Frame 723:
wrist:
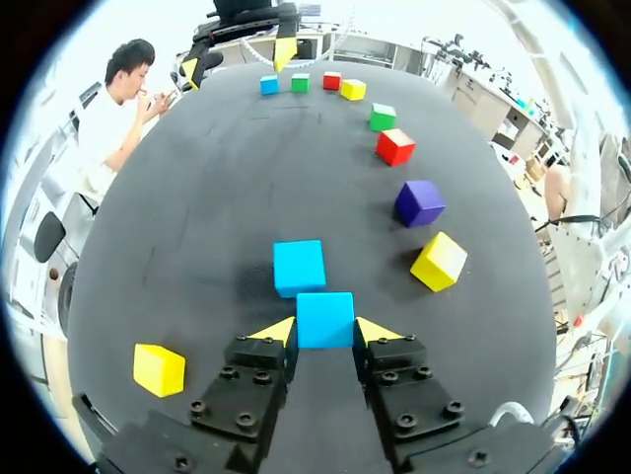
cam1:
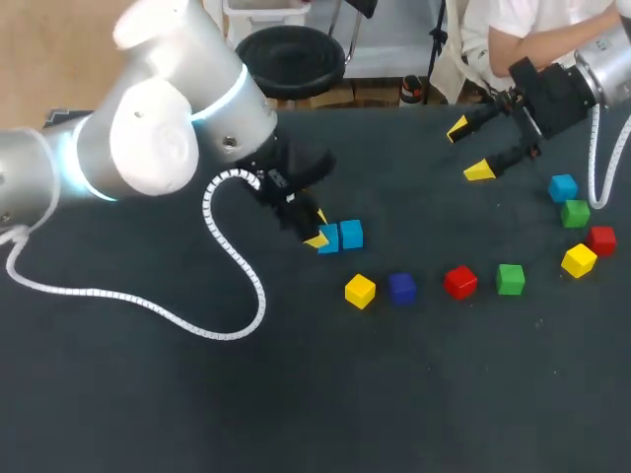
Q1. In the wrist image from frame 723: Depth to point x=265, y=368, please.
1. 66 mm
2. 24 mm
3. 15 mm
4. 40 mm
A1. 1.

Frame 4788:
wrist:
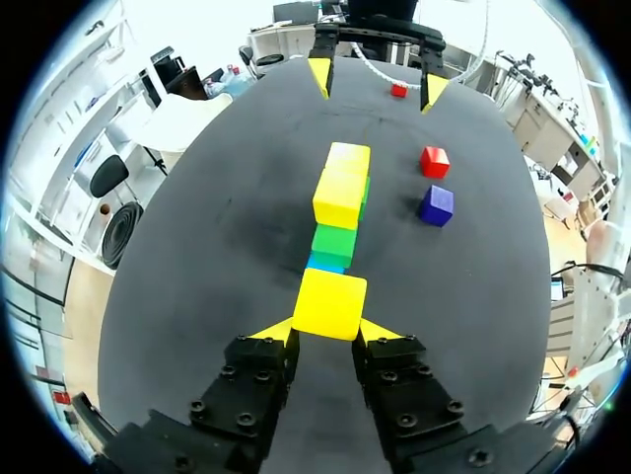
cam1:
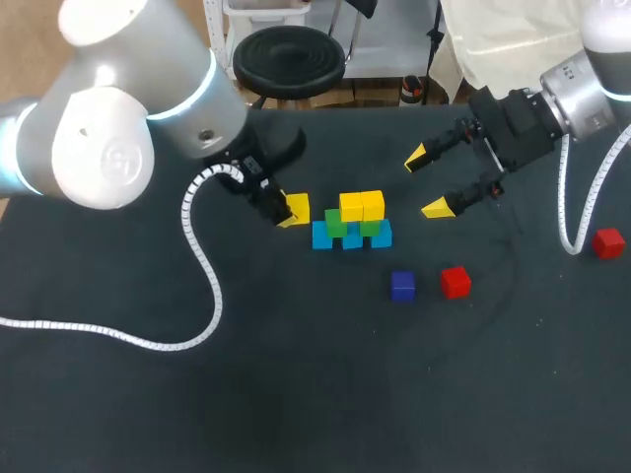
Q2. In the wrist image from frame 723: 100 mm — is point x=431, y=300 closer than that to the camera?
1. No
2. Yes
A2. 1.

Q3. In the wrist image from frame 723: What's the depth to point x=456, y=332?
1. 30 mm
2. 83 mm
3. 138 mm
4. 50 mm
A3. 3.

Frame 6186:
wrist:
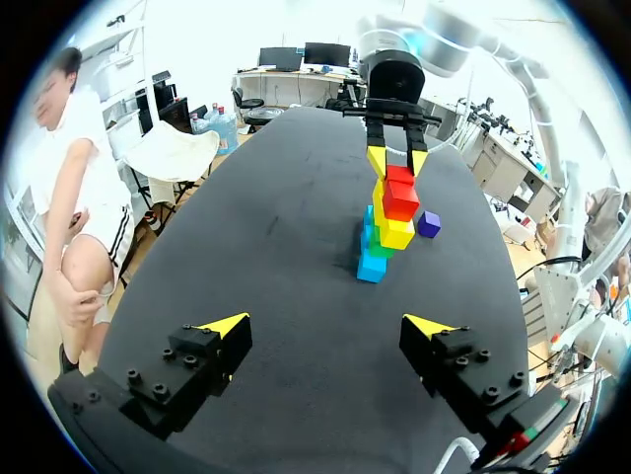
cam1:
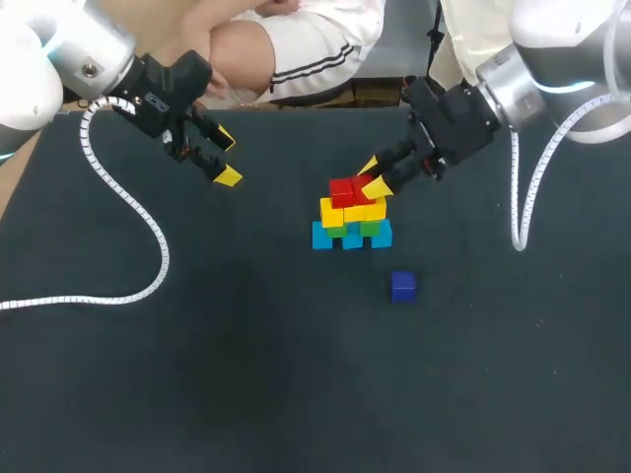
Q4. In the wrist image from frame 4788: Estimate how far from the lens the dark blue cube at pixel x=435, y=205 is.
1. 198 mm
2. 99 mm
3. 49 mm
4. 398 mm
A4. 1.

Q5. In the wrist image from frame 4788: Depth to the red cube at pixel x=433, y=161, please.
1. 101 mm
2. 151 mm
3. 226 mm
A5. 3.

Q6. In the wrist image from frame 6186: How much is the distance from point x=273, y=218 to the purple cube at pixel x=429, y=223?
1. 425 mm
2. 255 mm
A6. 2.

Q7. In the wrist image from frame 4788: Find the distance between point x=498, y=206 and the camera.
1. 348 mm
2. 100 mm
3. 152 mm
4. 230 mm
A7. 4.

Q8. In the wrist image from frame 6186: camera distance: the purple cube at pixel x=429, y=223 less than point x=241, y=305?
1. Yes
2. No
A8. 2.

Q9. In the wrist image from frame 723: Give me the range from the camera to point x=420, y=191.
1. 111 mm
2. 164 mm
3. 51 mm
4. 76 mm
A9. 2.

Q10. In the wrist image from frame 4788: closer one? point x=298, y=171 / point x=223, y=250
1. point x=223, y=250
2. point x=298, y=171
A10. 1.

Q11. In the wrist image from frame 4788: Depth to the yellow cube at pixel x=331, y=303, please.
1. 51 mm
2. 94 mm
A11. 2.

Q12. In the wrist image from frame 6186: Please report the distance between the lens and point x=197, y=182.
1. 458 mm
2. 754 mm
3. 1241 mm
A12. 3.

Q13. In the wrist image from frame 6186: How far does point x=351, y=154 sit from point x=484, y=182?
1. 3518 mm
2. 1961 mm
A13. 2.

